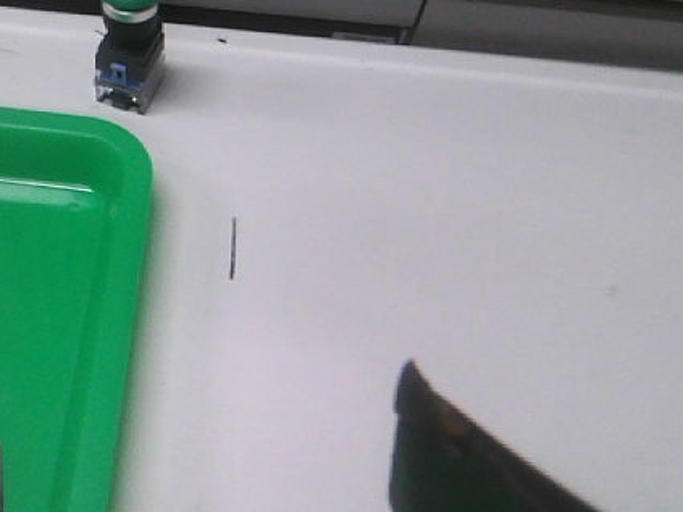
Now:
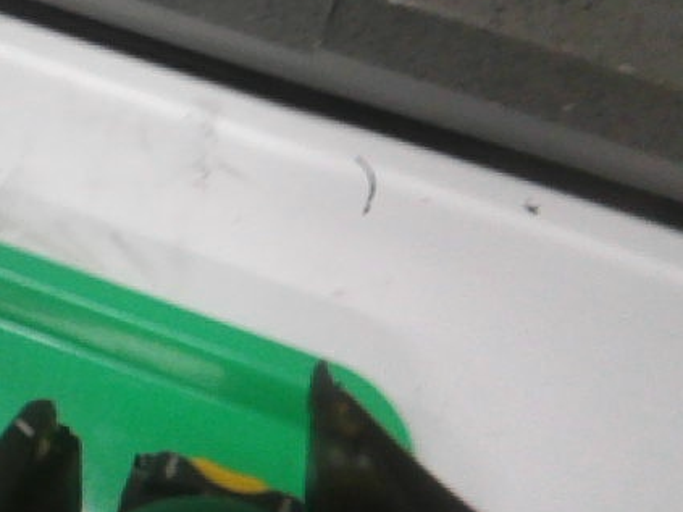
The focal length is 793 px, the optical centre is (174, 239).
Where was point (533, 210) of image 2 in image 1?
[223, 41]
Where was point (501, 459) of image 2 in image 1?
[231, 177]
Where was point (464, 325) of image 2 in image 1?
[191, 108]
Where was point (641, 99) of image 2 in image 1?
out of view
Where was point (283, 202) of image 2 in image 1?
[47, 61]
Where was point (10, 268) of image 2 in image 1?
out of view
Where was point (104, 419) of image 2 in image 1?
out of view
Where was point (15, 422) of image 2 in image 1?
on the gripper
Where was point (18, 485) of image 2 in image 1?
on the gripper
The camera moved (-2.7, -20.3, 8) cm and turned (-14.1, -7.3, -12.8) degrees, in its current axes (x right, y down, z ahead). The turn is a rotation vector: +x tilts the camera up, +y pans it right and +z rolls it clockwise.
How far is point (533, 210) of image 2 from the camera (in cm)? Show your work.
Same point in image 1: (223, 41)
Lens distortion: small
With the camera's turn undone = (223, 41) rotated by (14.1, 7.3, 12.8) degrees = (407, -160)
Parallax in y = -160 - 210 = -370 px
Pixels from centre = -160 - 239 = -399 px
Depth = (focal length * move down - pixels from centre * move ahead) / parallax = (793 * (-20.3) - (-399) * 8) / (-370) = (-16097.9 - (-3192)) / (-370) = -12905.9 / (-370) = 34.9 cm
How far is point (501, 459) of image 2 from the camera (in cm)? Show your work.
Same point in image 1: (231, 177)
Lens distortion: small
With the camera's turn undone = (231, 177) rotated by (14.1, 7.3, 12.8) degrees = (375, -2)
Parallax in y = -2 - 459 = -461 px
Pixels from centre = -2 - 239 = -241 px
Depth = (focal length * move down - pixels from centre * move ahead) / parallax = (793 * (-20.3) - (-241) * 8) / (-461) = (-16097.9 - (-1928)) / (-461) = -14169.9 / (-461) = 30.7 cm
